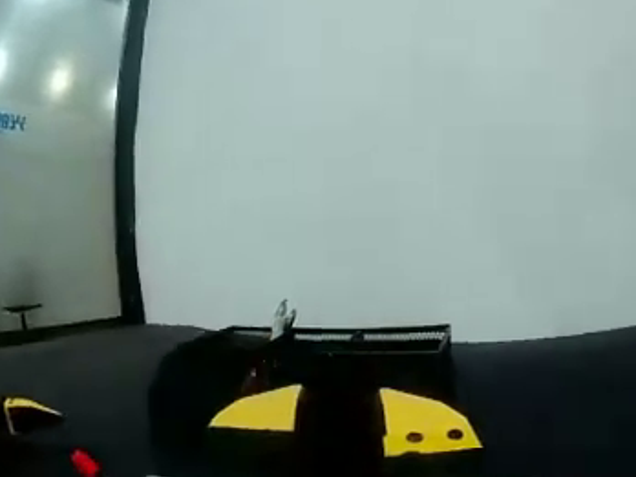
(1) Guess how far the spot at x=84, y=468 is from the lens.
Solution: Its depth is about 23.8 cm.
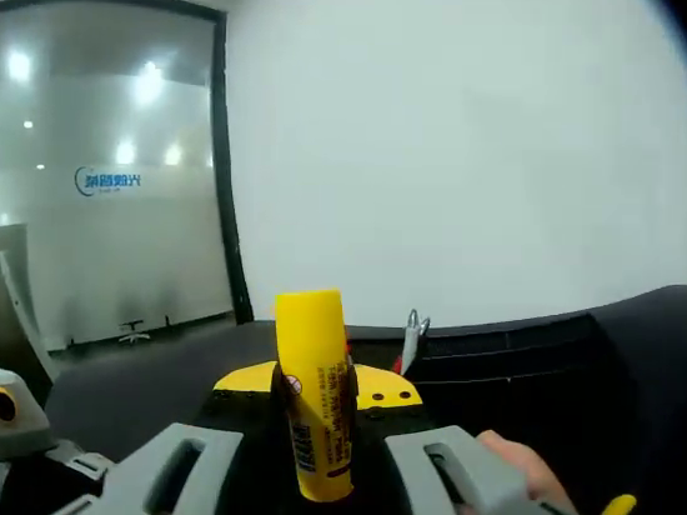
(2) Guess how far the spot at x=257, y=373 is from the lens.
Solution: Its depth is about 9.4 cm.
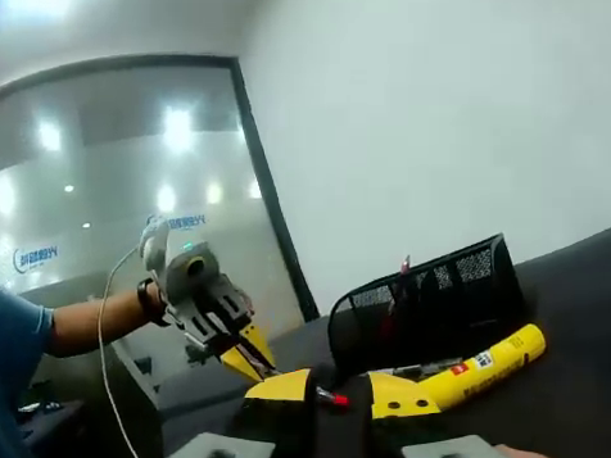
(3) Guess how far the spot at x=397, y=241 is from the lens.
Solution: Its depth is about 74.4 cm.
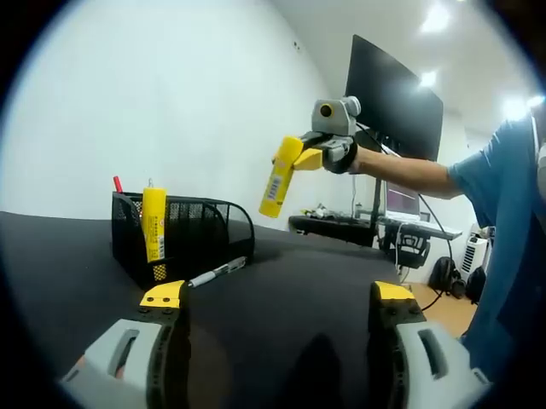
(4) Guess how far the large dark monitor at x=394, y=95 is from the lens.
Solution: Its depth is about 49.3 cm.
